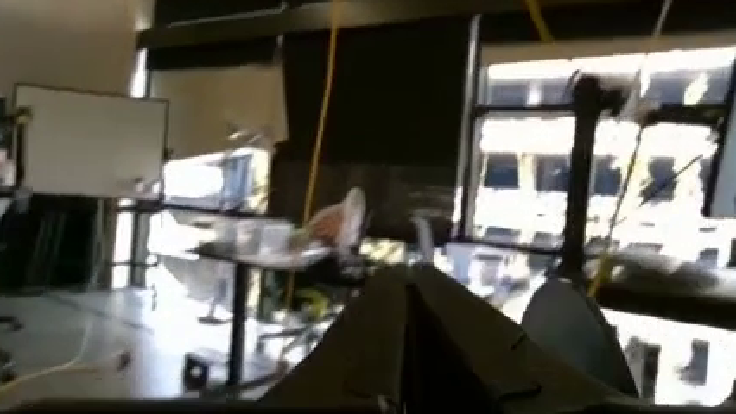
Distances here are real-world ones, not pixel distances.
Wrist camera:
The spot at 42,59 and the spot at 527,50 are 3.46 meters apart.
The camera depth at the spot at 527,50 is 3.20 meters.
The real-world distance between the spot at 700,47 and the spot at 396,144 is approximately 1.65 meters.
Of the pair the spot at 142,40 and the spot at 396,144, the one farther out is the spot at 142,40.
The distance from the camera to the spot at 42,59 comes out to 4.04 meters.
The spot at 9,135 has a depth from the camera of 2.81 meters.
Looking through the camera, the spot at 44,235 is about 4.17 meters away.
